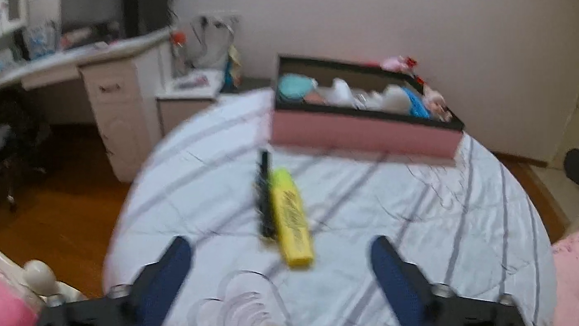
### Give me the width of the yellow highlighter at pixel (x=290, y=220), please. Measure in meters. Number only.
0.025

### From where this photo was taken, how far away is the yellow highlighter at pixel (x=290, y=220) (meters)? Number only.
0.204

